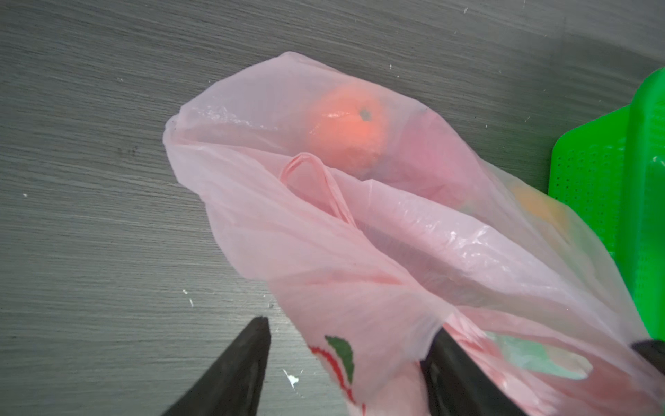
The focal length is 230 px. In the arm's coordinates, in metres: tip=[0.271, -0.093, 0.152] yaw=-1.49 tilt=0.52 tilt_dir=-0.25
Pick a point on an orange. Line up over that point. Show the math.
Orange: pixel (347, 133)
Where the gripper would land: (338, 333)
Error right in the picture ≈ 0.035 m
Error up in the picture ≈ 0.116 m
Picture right, in the arm's axes = (cos(yaw), sin(yaw)) = (cos(-1.49), sin(-1.49)) = (0.081, -0.997)
Picture up, in the arm's axes = (-sin(yaw), cos(yaw)) = (0.997, 0.081)
Move = error right · picture right + error up · picture up = 0.035 · (0.081, -0.997) + 0.116 · (0.997, 0.081) = (0.118, -0.025) m
Target = tip + move = (0.271, -0.093) + (0.118, -0.025) = (0.389, -0.118) m
Length of the move = √(0.118² + (-0.025)²) = 0.121 m
Lined up to begin with (within 0.02 m)? 0.121 ≥ 0.02, so no
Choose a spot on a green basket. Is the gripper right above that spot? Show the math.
Green basket: pixel (608, 156)
Where the gripper would land: (338, 333)
Error right in the picture ≈ 0.268 m
Error up in the picture ≈ 0.089 m
Picture right, in the arm's axes = (cos(yaw), sin(yaw)) = (cos(-1.49), sin(-1.49)) = (0.081, -0.997)
Picture up, in the arm's axes = (-sin(yaw), cos(yaw)) = (0.997, 0.081)
Move = error right · picture right + error up · picture up = 0.268 · (0.081, -0.997) + 0.089 · (0.997, 0.081) = (0.110, -0.260) m
Target = tip + move = (0.271, -0.093) + (0.110, -0.260) = (0.381, -0.353) m
Length of the move = √(0.110² + (-0.260)²) = 0.282 m
Lined up (within 0.02 m)? 0.282 ≥ 0.02, so no
